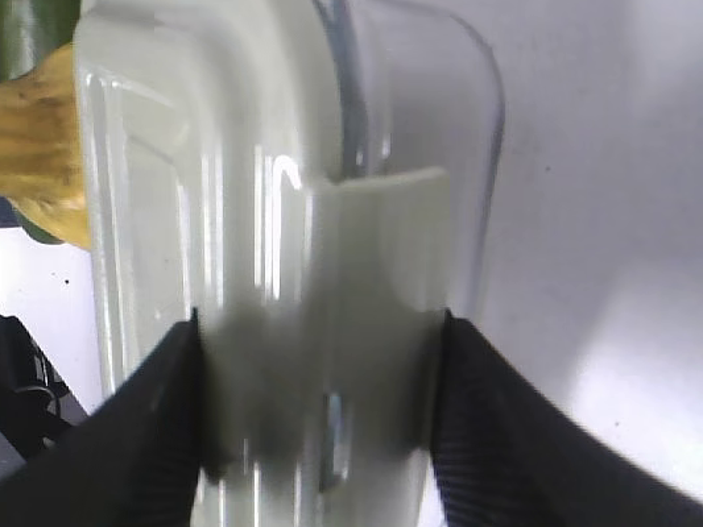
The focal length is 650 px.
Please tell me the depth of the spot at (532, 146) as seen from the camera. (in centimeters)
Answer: ~13.2 centimeters
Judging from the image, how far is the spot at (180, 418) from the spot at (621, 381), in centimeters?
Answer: ~8.6 centimeters
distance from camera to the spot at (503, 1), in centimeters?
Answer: ~12.9 centimeters
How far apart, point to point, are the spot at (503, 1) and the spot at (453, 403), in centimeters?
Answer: ~8.0 centimeters
